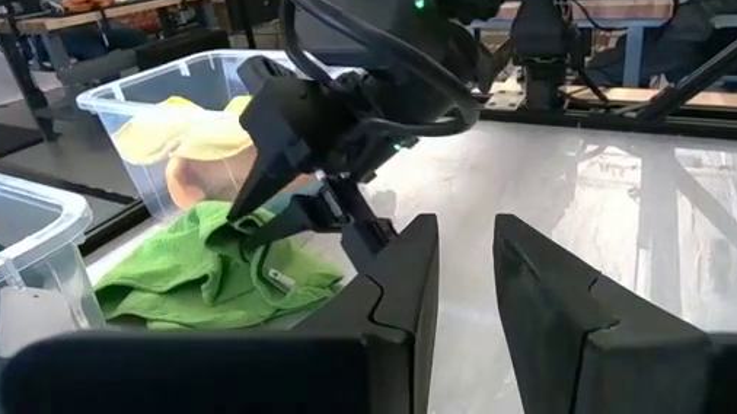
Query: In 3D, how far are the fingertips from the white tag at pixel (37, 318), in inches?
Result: about 10.7 inches
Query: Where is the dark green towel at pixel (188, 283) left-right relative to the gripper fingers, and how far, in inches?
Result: left 8.4 inches
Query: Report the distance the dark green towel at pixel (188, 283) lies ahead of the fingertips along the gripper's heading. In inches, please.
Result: about 9.4 inches
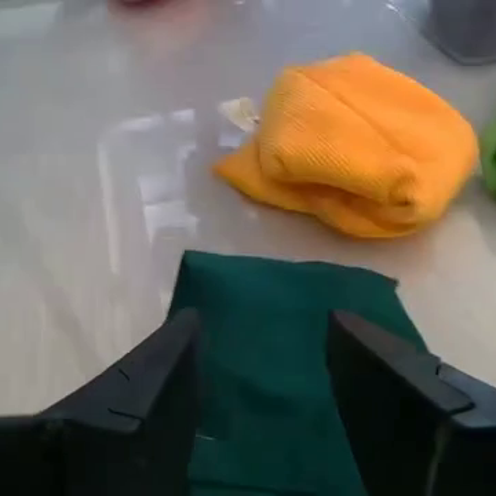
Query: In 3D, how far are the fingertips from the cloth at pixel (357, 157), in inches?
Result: about 5.4 inches
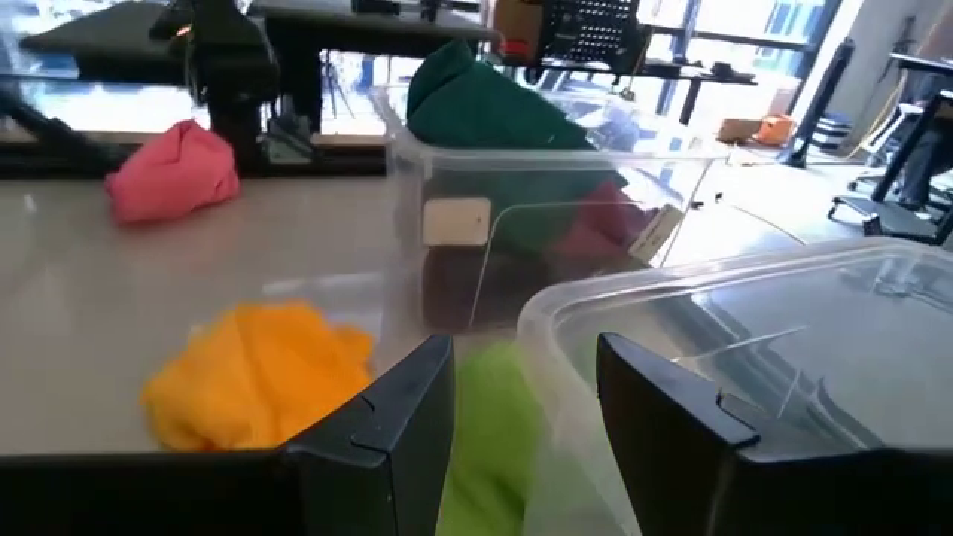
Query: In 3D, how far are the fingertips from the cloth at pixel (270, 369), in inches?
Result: about 7.8 inches
